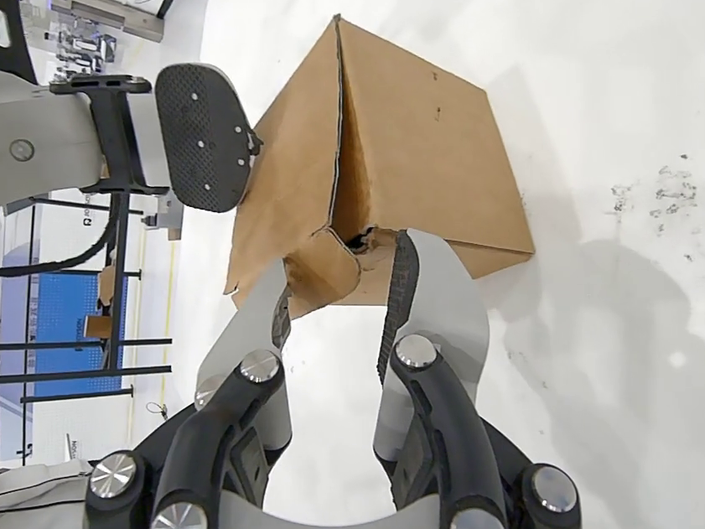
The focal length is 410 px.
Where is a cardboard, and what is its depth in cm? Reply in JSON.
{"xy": [378, 142], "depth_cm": 11.6}
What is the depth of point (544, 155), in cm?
15.1
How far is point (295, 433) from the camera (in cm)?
30.1
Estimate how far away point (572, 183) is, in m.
0.142
